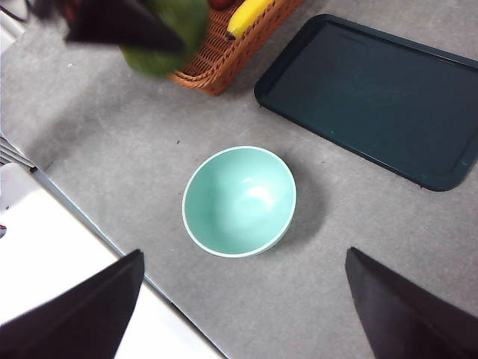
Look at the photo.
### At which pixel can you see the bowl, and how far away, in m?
(239, 200), 0.394 m

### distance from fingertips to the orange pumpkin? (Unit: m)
I can't find the orange pumpkin in this picture.

